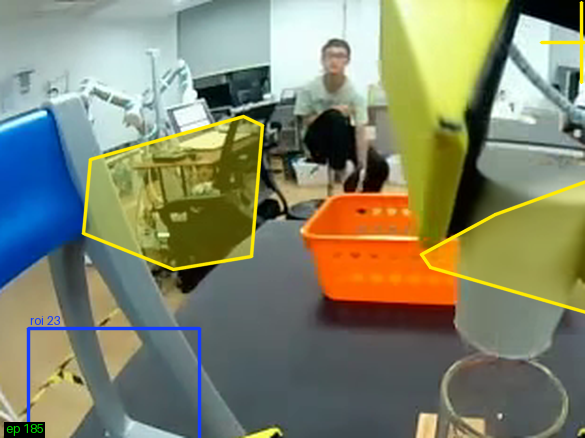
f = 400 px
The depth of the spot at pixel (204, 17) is 564.5 centimetres.
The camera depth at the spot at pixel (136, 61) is 532.5 centimetres.
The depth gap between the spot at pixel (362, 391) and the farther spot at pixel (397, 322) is 8.7 centimetres.
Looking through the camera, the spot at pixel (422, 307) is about 42.7 centimetres away.
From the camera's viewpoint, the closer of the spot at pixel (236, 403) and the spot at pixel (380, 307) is the spot at pixel (236, 403).
